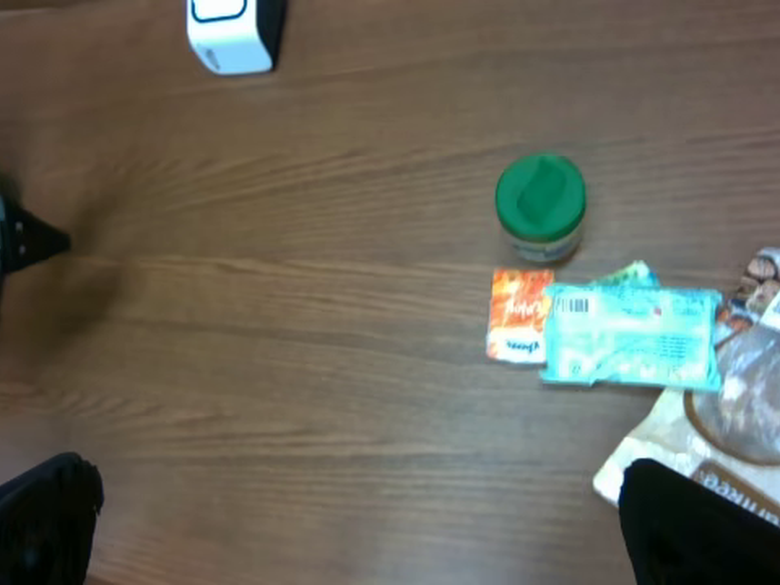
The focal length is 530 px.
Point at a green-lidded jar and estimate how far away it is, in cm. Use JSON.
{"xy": [541, 187], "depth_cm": 39.1}
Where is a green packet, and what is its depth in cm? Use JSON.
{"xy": [628, 333], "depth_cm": 38.8}
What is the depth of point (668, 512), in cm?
8.0
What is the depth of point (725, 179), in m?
0.426
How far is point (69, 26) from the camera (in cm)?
76.2
